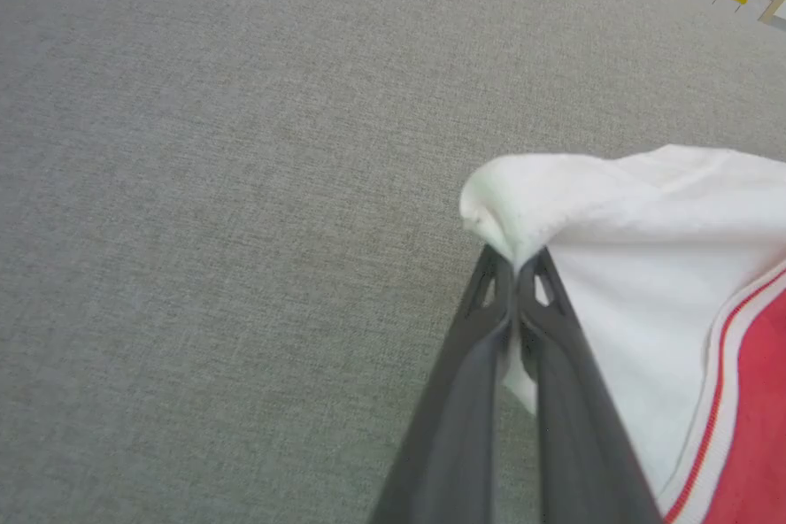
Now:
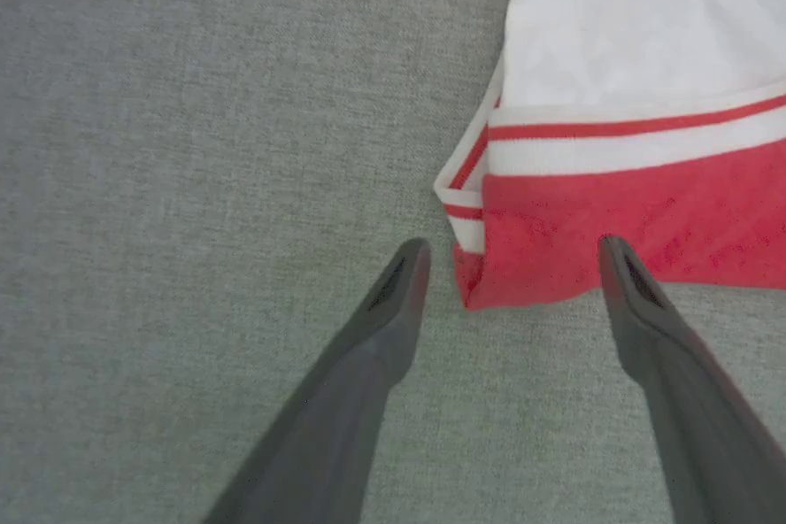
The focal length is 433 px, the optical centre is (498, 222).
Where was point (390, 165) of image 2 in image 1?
[381, 319]
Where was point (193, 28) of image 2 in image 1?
[247, 203]
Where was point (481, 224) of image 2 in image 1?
moved
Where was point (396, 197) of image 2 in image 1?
[382, 346]
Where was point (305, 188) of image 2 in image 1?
[307, 332]
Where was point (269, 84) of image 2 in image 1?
[296, 248]
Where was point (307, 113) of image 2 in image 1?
[321, 273]
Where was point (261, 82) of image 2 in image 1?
[290, 247]
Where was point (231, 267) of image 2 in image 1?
[227, 397]
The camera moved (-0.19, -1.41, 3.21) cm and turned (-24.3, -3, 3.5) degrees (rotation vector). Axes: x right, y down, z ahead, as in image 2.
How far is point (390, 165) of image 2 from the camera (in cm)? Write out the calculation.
In image 1: (381, 319)
Lens distortion: small
Corrected for the turn = (381, 319) rotated by (24.3, 3, -3.5) degrees = (406, 139)
Shift in y = 139 − 165 = -26 px
Pixels from centre = 139 − 222 = -83 px
Depth = (focal length × move down − pixels from centre × move ahead) ÷ shift = (433 × (-1.41) − (-83) × 3.21) ÷ (-26) = (-610.53 − (-266.43)) ÷ (-26) = -344.1 ÷ (-26) = 13.2 cm
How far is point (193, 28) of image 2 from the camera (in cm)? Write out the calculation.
In image 1: (247, 203)
Lens distortion: too large to triangulate
Depth by eye ≈ 12.8 cm
